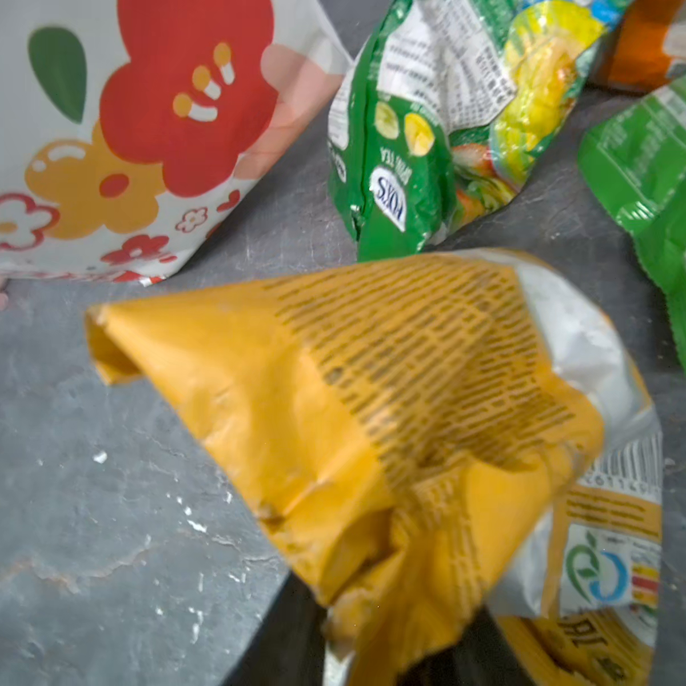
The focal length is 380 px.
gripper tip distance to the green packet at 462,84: 15.0 cm
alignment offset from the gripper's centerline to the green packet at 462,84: 3.0 cm right; 10.4 cm up
